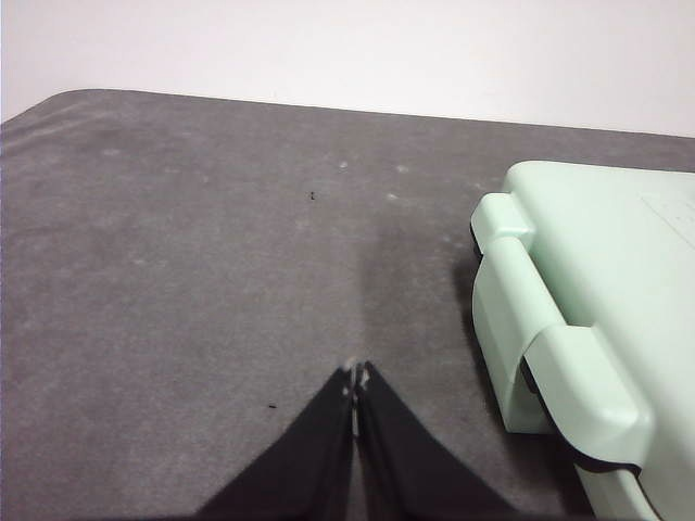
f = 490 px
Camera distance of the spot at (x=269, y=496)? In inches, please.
2.8
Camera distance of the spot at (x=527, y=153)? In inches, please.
23.5
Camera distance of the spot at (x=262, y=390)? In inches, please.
10.2
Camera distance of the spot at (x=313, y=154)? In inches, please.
21.1
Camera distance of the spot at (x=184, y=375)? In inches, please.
10.4
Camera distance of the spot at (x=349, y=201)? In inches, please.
17.7
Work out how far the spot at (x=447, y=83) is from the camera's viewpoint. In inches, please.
26.2
